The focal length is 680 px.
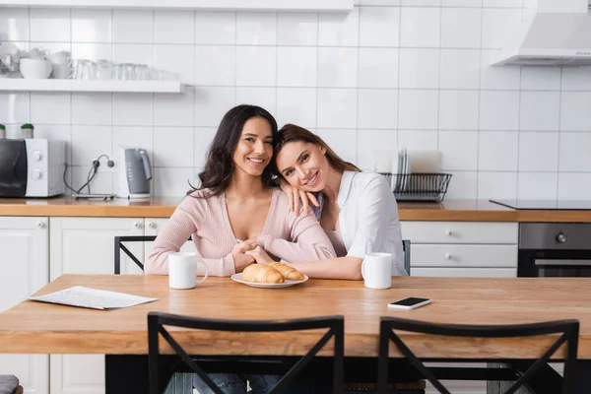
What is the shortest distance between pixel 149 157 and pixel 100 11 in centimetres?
86

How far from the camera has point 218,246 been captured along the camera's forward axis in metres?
2.27

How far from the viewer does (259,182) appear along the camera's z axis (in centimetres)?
240

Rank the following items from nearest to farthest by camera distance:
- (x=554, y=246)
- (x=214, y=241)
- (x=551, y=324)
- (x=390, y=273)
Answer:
(x=551, y=324) → (x=390, y=273) → (x=214, y=241) → (x=554, y=246)

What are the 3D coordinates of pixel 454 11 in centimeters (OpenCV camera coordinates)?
(90, -105, 383)

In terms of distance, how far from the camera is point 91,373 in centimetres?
321

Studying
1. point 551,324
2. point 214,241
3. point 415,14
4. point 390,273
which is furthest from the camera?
point 415,14

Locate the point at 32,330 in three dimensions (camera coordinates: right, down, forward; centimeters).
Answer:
(-55, 28, 142)

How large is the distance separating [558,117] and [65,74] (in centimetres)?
277

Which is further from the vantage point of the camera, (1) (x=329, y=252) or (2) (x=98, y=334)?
(1) (x=329, y=252)

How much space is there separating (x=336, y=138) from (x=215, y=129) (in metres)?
0.69

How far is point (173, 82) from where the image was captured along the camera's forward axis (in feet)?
11.7

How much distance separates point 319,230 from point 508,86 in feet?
6.96

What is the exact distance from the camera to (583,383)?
1.46m

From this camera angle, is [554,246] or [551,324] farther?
[554,246]

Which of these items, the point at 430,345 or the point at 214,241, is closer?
the point at 430,345

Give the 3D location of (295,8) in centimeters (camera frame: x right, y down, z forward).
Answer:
(0, -99, 356)

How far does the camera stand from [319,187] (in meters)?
2.33

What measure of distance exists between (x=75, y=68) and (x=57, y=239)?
104 cm

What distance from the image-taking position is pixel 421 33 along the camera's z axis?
384 cm

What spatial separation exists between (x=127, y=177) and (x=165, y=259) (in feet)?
5.55

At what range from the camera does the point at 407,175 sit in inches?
142

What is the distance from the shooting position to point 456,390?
10.4 ft
